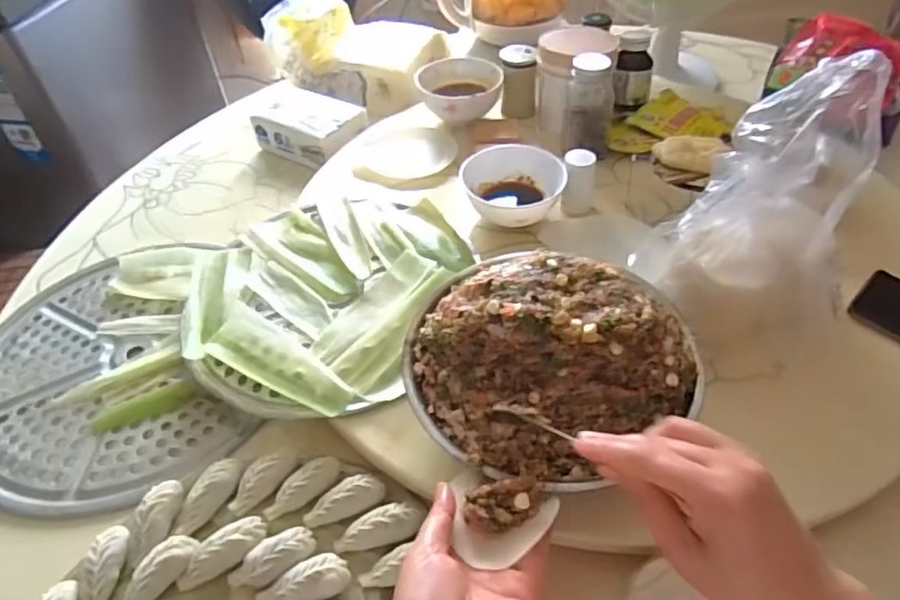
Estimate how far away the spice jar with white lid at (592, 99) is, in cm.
71.3
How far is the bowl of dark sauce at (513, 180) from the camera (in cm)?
66.4
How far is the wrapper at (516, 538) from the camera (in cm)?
39.5
